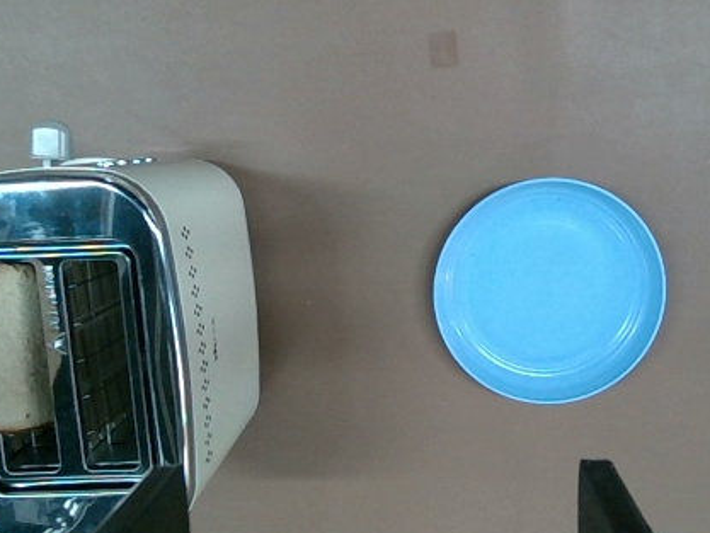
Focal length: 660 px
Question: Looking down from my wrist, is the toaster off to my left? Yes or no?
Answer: yes

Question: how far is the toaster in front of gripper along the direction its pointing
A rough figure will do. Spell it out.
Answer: two hundred forty-one millimetres

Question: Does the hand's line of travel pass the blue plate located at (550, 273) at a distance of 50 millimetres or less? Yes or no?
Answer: no

